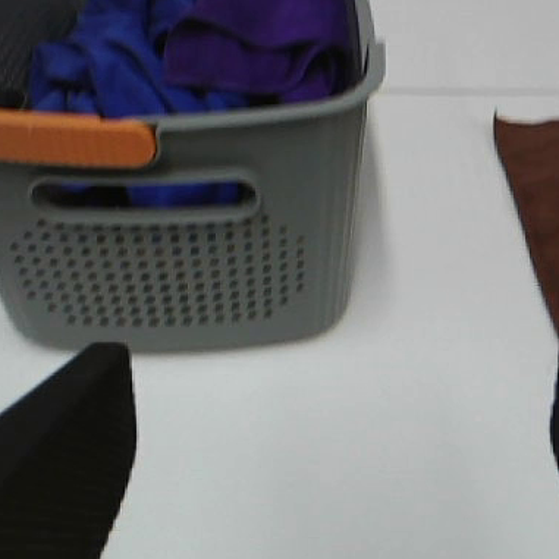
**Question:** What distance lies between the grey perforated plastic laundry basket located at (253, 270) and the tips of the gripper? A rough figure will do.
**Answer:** 0.32 m

